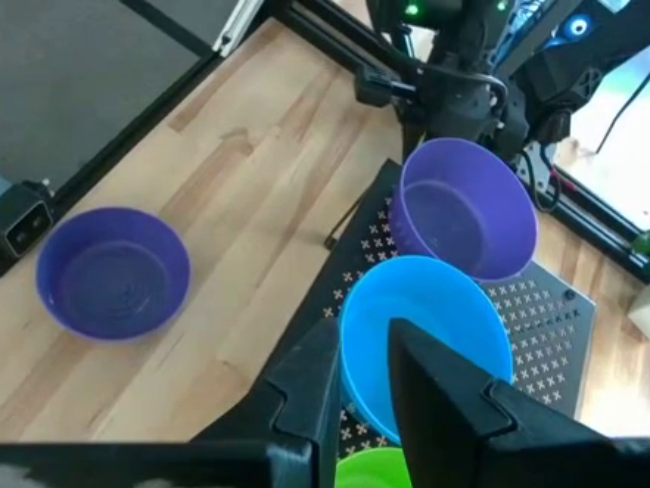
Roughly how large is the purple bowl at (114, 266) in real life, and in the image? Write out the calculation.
True span ≈ 11.3 cm
Edge pixels: (113, 208), (113, 339)
Apparent span = 339 − 208 = 131 px
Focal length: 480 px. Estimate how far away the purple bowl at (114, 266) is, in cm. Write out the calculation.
Depth = focal length × true span / apparent span = 480 × 11.3 / 131 = 41.4 cm
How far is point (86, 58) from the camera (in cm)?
146.9
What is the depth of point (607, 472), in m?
0.04
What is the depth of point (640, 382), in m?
0.62
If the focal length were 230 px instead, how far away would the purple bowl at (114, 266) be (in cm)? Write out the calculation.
Depth = focal length × true span / apparent span = 230 × 11.3 / 131 = 19.8 cm
